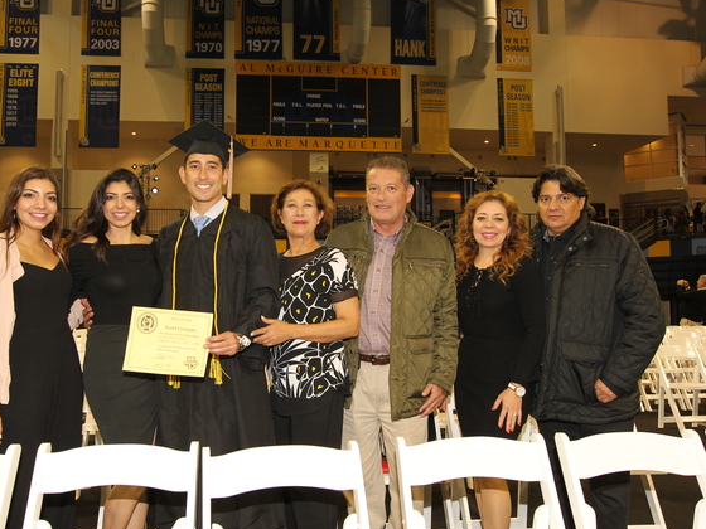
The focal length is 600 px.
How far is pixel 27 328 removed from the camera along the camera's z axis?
218 centimetres

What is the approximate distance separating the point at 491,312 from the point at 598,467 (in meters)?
0.82

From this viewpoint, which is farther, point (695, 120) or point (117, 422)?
point (695, 120)

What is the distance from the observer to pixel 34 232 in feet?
7.71

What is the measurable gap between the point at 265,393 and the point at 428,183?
15.7 meters

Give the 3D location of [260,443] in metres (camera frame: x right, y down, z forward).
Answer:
(-0.35, 0.68, 2.25)

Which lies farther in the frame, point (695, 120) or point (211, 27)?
point (695, 120)

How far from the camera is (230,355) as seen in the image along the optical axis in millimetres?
2200

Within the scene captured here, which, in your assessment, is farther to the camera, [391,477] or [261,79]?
[261,79]

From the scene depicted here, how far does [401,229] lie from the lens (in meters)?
2.77

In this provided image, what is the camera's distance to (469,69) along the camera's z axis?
51.3 feet

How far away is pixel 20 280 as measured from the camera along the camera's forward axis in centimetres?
218

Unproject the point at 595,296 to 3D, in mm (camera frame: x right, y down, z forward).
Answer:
(1040, 138, 2638)

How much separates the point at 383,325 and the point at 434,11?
11.3m

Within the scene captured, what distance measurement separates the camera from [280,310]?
8.05 ft

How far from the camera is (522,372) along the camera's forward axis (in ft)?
8.35

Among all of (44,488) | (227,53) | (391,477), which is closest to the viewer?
(44,488)

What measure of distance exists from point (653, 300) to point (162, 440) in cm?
209

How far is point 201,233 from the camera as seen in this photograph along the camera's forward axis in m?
2.35

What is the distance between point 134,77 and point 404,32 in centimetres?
716

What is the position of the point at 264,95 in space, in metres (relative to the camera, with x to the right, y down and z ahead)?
(-1.86, -3.54, 12.44)

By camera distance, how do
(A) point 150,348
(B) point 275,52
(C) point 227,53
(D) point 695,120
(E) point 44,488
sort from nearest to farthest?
(E) point 44,488
(A) point 150,348
(B) point 275,52
(C) point 227,53
(D) point 695,120

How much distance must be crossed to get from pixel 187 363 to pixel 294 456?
0.54 meters
